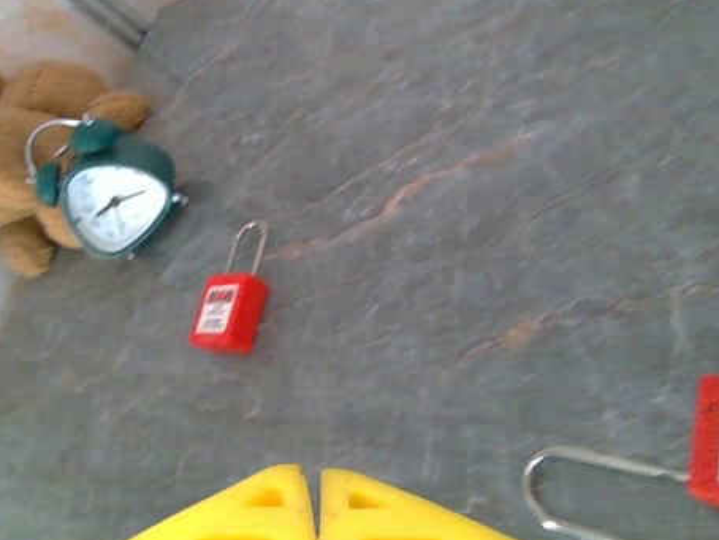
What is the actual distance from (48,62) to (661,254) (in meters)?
0.612

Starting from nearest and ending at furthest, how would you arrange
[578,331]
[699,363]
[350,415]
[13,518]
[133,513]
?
[699,363], [578,331], [350,415], [133,513], [13,518]

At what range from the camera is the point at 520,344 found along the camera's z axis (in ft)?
0.886

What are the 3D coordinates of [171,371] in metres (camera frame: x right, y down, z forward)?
(-0.126, 0.068, 0.408)

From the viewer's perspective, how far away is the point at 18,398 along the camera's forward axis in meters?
0.524

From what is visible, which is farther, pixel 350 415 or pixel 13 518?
pixel 13 518

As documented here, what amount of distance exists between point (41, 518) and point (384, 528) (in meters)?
0.447

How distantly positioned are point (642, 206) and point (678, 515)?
0.396 feet

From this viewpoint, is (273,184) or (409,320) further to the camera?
(273,184)

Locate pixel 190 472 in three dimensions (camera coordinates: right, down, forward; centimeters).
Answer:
(-9.9, 11.8, 35.6)

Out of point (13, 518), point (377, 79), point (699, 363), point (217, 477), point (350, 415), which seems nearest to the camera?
point (699, 363)

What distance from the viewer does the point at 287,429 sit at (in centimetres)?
32.6

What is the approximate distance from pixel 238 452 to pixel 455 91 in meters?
0.239

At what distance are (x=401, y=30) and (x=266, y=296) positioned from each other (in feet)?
0.652

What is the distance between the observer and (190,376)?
1.292ft

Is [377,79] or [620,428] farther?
[377,79]

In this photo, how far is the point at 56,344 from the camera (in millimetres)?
524

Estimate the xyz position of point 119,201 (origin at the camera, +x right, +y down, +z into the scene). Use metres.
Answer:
(-0.185, -0.052, 0.464)

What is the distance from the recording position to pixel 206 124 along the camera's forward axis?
52.5 centimetres

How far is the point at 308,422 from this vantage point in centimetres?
32.1

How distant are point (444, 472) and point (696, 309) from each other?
0.386ft

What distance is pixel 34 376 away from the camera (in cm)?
52.3

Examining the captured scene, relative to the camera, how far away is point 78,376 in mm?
476
